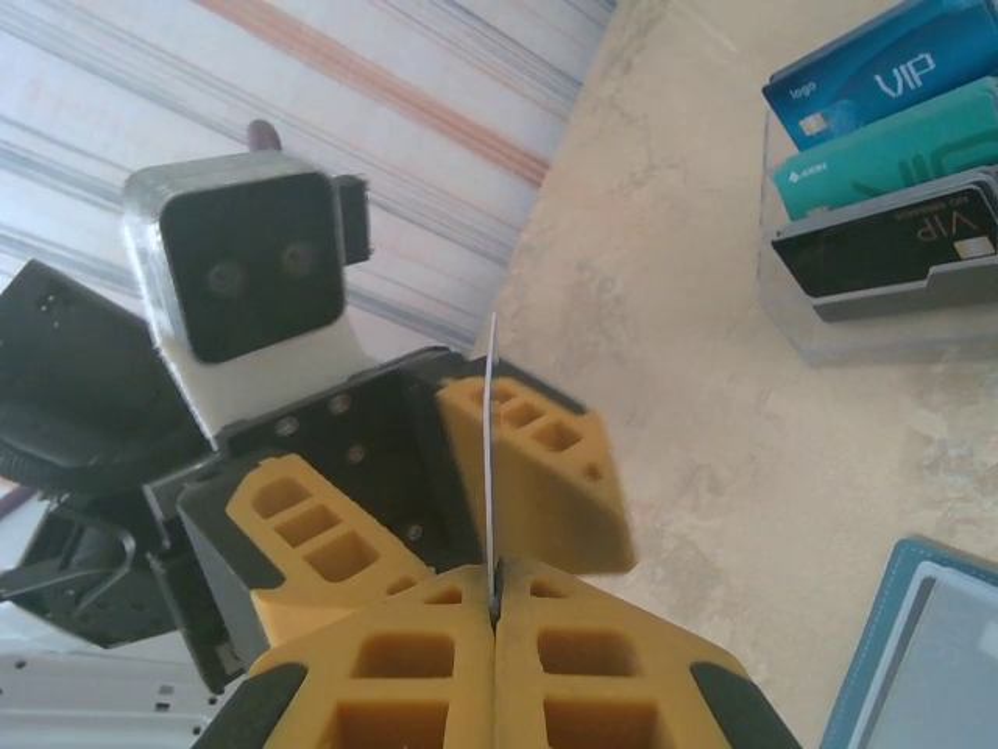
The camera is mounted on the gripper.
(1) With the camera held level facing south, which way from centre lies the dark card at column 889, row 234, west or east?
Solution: west
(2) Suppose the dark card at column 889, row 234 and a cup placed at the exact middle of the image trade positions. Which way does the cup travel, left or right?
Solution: right
